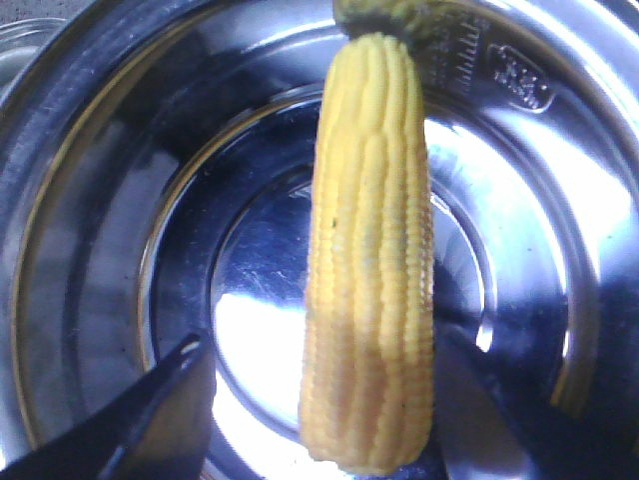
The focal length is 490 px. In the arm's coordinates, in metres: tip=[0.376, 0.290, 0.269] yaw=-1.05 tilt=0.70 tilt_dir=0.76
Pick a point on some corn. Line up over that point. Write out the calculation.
Corn: pixel (366, 379)
Going straight down, the gripper lands at: (326, 362)
Gap right in the picture ≈ 0.009 m
Gap up in the picture ≈ -0.004 m
Picture right, in the arm's axes = (cos(yaw), sin(yaw)) = (cos(-1.05), sin(-1.05)) = (0.498, -0.867)
Picture up, in the arm's axes = (-sin(yaw), cos(yaw)) = (0.867, 0.498)
Move = gap right × picture right + gap up × picture up = 0.009 × (0.498, -0.867) + (-0.004) × (0.867, 0.498) = (0.001, -0.010) m
Target = tip + move = (0.376, 0.290) + (0.001, -0.010) = (0.377, 0.280) m
Distance to move = √(0.001² + (-0.010)²) = 0.010 m
Lined up to begin with (within 0.02 m)? 0.010 < 0.02, so yes
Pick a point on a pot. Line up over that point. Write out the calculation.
Pot: pixel (158, 129)
Going straight down, the gripper lands at: (326, 362)
Gap right in the picture ≈ -0.074 m
Gap up in the picture ≈ 0.094 m
Picture right, in the arm's axes = (cos(yaw), sin(yaw)) = (cos(-1.05), sin(-1.05)) = (0.498, -0.867)
Picture up, in the arm's axes = (-sin(yaw), cos(yaw)) = (0.867, 0.498)
Move = gap right × picture right + gap up × picture up = -0.074 × (0.498, -0.867) + 0.094 × (0.867, 0.498) = (0.045, 0.111) m
Target = tip + move = (0.376, 0.290) + (0.045, 0.111) = (0.421, 0.401) m
Distance to move = √(0.045² + 0.111²) = 0.120 m
Lined up to begin with (within 0.02 m)? 0.120 ≥ 0.02, so no
